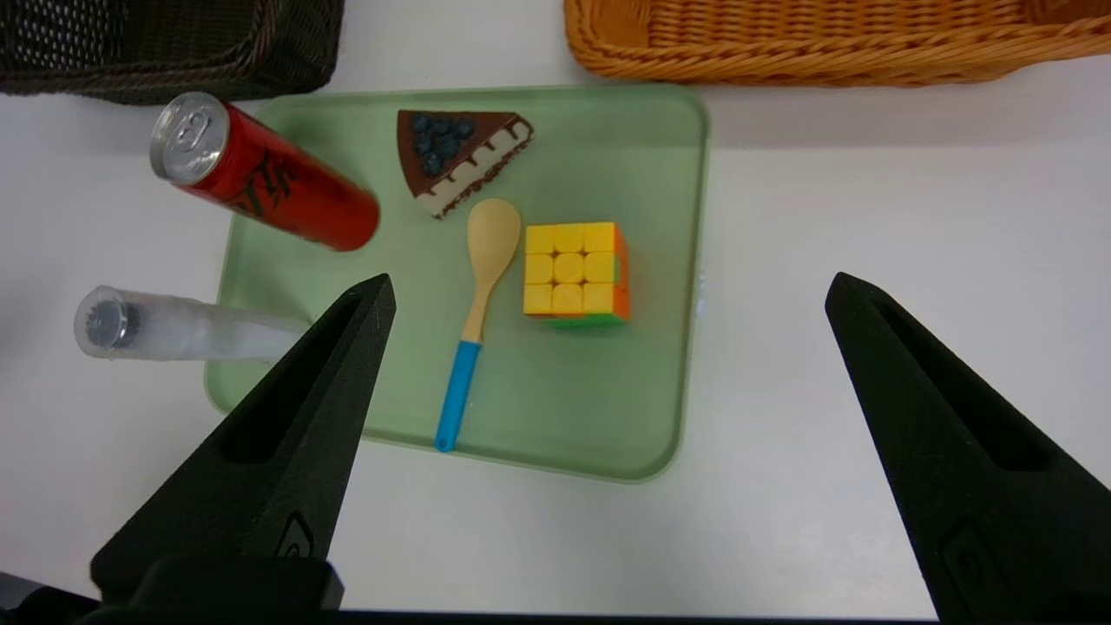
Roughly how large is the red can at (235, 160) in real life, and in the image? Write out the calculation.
True span: about 15.1 cm
Opposite edges: (156, 123), (376, 227)
Span in pixels = sqrt((376 - 156)^2 + (227 - 123)^2) = 243 px
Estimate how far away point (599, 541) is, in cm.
36.6
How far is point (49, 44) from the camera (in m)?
0.487
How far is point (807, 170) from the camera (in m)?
0.363
